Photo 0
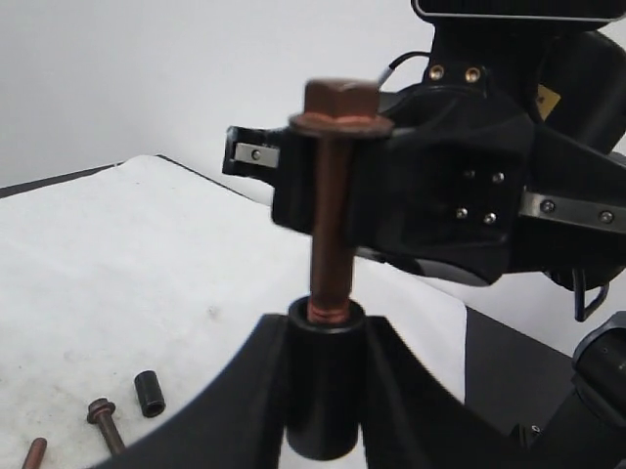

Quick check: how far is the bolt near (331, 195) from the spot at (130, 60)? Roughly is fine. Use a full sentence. The bolt near (331, 195) and the spot at (130, 60) sit about 86 cm from each other.
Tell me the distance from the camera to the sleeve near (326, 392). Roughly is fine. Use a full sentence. As far as I can tell, the sleeve near (326, 392) is 10 cm from the camera.
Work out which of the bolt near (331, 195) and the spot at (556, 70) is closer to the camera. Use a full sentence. Out of the bolt near (331, 195) and the spot at (556, 70), closest to the camera is the bolt near (331, 195).
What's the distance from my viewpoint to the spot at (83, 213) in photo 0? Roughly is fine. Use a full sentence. Along the camera's viewing axis, the spot at (83, 213) in photo 0 is 62 cm out.
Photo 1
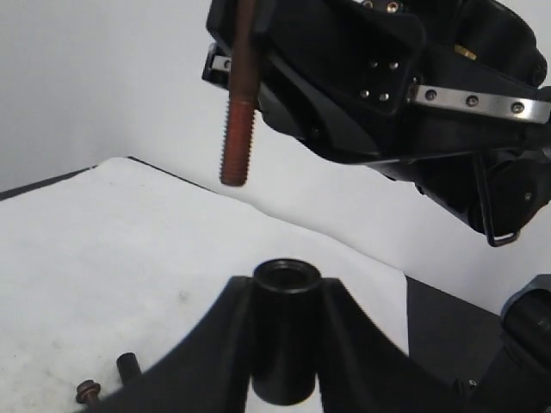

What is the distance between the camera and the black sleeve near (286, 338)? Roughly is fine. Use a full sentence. Looking through the camera, the black sleeve near (286, 338) is about 10 cm away.
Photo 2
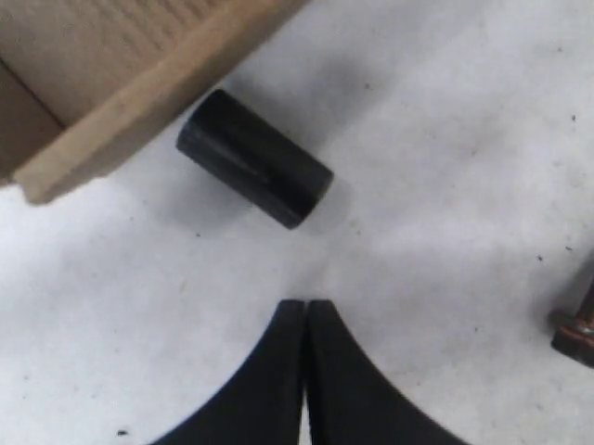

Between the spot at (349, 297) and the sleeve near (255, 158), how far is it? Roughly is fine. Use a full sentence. The estimated distance from the spot at (349, 297) to the sleeve near (255, 158) is 5 cm.
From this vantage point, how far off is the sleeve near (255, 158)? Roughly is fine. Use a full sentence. In camera coordinates, the sleeve near (255, 158) has a depth of 10 cm.
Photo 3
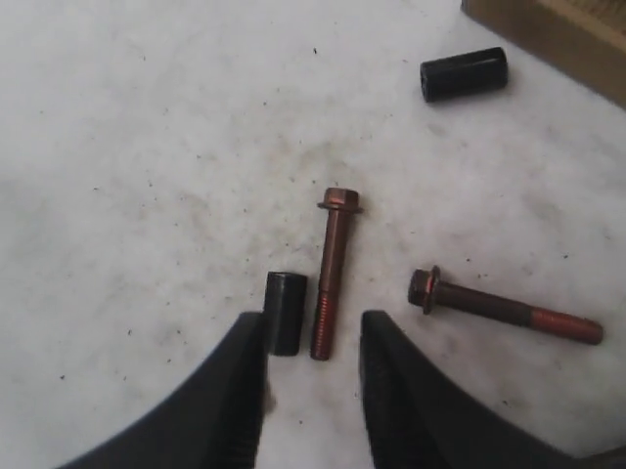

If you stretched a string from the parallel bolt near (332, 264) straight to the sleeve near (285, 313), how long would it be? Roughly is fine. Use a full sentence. The distance of the parallel bolt near (332, 264) from the sleeve near (285, 313) is about 3 cm.
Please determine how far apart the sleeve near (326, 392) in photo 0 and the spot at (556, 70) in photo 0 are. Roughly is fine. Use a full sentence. The real-world distance between the sleeve near (326, 392) in photo 0 and the spot at (556, 70) in photo 0 is approximately 16 cm.
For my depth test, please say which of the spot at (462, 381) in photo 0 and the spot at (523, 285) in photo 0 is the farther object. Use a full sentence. Seen from the camera, of the spot at (462, 381) in photo 0 and the spot at (523, 285) in photo 0 the further one is the spot at (523, 285) in photo 0.
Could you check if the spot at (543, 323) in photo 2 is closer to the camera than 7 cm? no
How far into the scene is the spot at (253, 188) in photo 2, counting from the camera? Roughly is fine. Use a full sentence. Seen from the camera, the spot at (253, 188) in photo 2 lies at a depth of 10 cm.
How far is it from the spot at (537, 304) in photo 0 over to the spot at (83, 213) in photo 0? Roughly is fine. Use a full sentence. The distance from the spot at (537, 304) in photo 0 to the spot at (83, 213) in photo 0 is 65 cm.
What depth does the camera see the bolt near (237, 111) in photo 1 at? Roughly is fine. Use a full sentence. The bolt near (237, 111) in photo 1 appears at a camera distance of 13 cm.
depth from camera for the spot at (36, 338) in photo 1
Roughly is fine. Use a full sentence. The estimated depth of the spot at (36, 338) in photo 1 from the camera is 40 cm.
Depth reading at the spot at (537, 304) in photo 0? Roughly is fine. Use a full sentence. The z-distance from the camera to the spot at (537, 304) in photo 0 is 73 cm.
